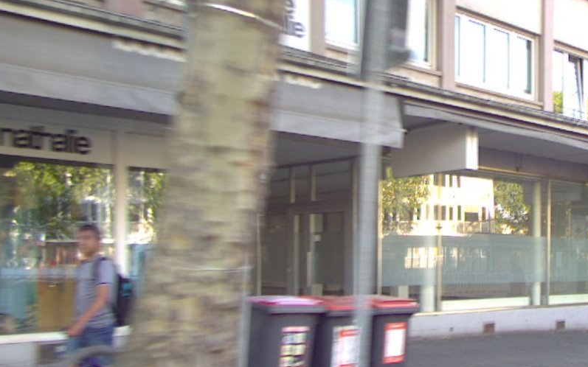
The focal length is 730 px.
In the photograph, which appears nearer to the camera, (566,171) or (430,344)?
(430,344)

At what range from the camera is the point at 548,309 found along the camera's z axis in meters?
14.4

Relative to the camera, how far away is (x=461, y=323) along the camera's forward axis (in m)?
12.9

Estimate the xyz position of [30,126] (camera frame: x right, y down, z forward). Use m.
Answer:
(-3.00, -0.61, 9.18)

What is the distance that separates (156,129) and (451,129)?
422 cm

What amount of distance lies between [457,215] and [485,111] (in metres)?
11.6

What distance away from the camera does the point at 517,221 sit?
19763 mm

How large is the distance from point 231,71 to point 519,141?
10.6 metres

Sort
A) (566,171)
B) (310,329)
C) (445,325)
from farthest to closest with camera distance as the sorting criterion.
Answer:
(566,171), (445,325), (310,329)

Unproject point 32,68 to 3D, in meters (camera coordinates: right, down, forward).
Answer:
(-2.22, -0.93, 6.88)

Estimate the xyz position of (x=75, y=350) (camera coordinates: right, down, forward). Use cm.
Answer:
(-120, 91, 424)

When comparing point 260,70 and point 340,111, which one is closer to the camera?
point 260,70

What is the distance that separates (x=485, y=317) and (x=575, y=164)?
13.7 ft

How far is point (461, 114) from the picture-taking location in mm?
10061

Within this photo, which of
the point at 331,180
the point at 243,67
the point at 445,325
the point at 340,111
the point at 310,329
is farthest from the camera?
the point at 331,180

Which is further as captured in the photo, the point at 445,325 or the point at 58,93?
the point at 445,325

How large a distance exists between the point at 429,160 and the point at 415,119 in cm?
66

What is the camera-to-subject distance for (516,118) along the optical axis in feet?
35.3

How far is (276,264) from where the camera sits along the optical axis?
45.8 feet

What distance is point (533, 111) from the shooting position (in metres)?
10.9

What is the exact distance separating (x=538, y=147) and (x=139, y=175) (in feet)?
25.1

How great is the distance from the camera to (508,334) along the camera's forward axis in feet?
41.9

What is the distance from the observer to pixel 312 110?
8.57 m
